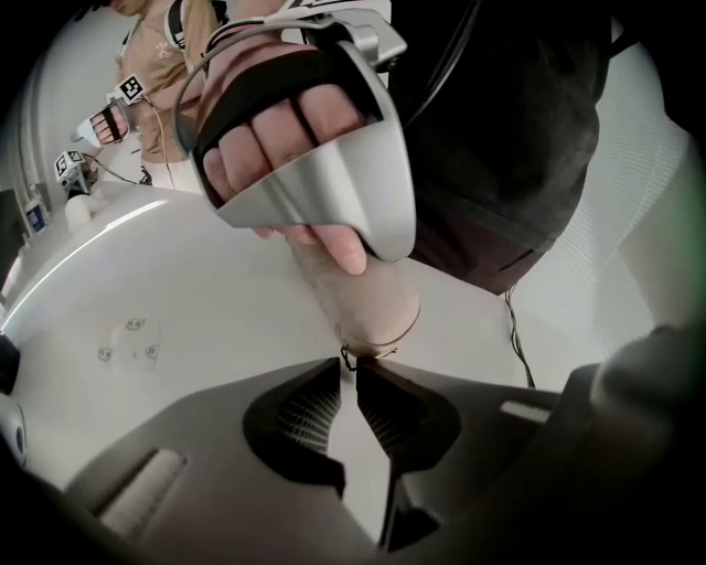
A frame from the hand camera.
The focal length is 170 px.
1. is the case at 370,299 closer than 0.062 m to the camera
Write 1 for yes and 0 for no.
0
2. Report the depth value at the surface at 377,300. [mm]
Approx. 93 mm
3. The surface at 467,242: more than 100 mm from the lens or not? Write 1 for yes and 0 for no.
1
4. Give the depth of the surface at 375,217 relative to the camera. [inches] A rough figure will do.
Approx. 4 in
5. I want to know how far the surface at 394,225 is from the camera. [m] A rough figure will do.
Approx. 0.09 m
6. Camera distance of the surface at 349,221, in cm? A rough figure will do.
Approx. 9 cm
